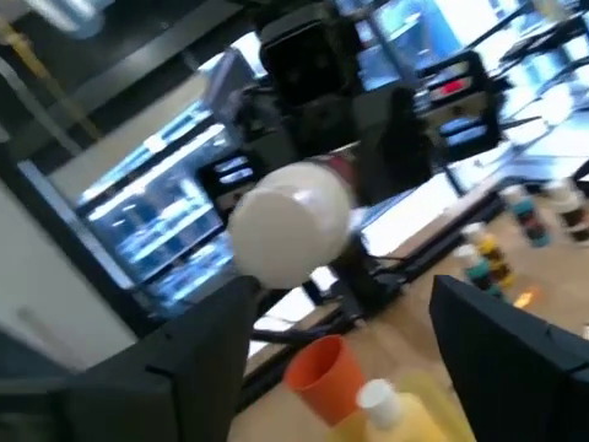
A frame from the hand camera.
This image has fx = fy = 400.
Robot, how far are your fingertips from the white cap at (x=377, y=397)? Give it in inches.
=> Close to 8.6 inches.
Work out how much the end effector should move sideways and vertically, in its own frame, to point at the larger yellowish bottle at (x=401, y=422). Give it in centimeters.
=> The sideways and vertical offset from the gripper's axis to the larger yellowish bottle at (x=401, y=422) is 5.6 centimeters right and 18.4 centimeters down.
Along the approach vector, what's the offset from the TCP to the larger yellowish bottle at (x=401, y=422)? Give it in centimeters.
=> The larger yellowish bottle at (x=401, y=422) is 12.3 centimeters ahead.
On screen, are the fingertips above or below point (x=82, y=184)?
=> In the picture, the fingertips are below point (x=82, y=184).
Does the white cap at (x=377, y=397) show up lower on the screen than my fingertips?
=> Yes.
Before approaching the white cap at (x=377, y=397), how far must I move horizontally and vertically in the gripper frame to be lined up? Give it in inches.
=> To line the gripper up with the white cap at (x=377, y=397) in its own frame, it should move 1.5 inches right and 6.6 inches down.
